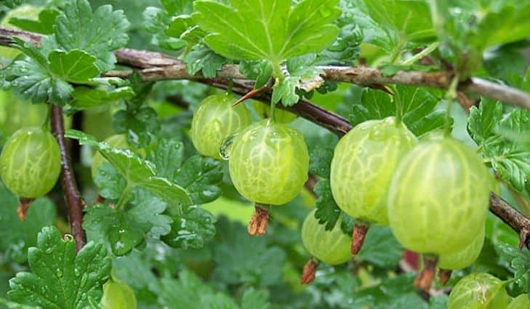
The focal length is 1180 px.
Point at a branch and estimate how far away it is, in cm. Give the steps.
Position in the image: (68, 180)
Edge pixels: (54, 105), (80, 249)
Size in the image = sqrt((80 - 54)**2 + (249 - 105)**2) = 146 px
Actual size ~ 3.5 cm
Depth = focal length * actual size / size in the image = 1180 * 3.5 / 146 = 28.3 cm
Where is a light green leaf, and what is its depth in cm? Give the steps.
Position in the image: (73, 65)
Edge pixels: (48, 60), (99, 71)
Size in the image = sqrt((99 - 48)**2 + (71 - 60)**2) = 52 px
Actual size ~ 1.1 cm
Depth = focal length * actual size / size in the image = 1180 * 1.1 / 52 = 25.0 cm
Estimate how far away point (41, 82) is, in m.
0.27
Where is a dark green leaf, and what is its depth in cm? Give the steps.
Position in the image: (326, 205)
Edge pixels: (321, 179), (330, 230)
Size in the image = sqrt((330 - 321)**2 + (230 - 179)**2) = 52 px
Actual size ~ 1.2 cm
Depth = focal length * actual size / size in the image = 1180 * 1.2 / 52 = 27.2 cm
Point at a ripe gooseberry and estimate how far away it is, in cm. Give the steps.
Position in the image: (439, 197)
Edge pixels: (423, 252), (454, 140)
Size in the image = sqrt((454 - 423)**2 + (252 - 140)**2) = 116 px
Actual size ~ 2.0 cm
Depth = focal length * actual size / size in the image = 1180 * 2.0 / 116 = 20.3 cm
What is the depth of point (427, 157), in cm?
20.0
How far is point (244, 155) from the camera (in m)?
0.24
